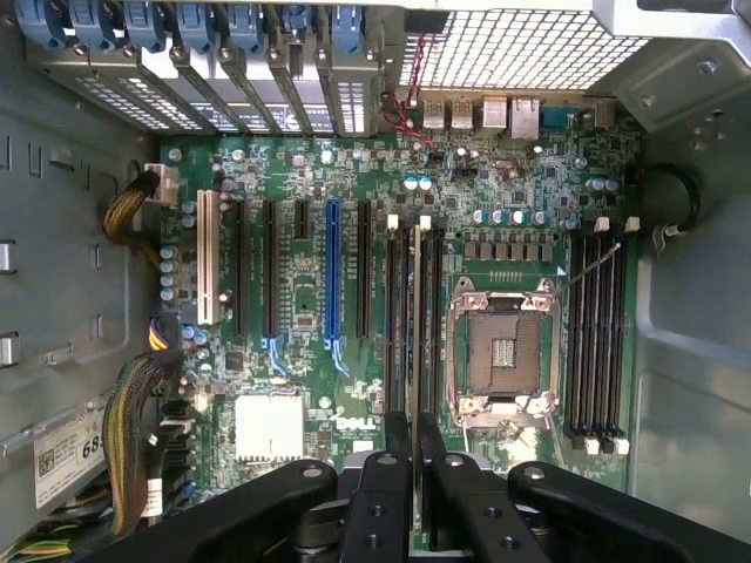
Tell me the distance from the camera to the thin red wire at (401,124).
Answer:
293 mm
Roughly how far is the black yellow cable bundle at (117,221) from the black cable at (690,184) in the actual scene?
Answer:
314 mm
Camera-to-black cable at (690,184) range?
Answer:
259 mm
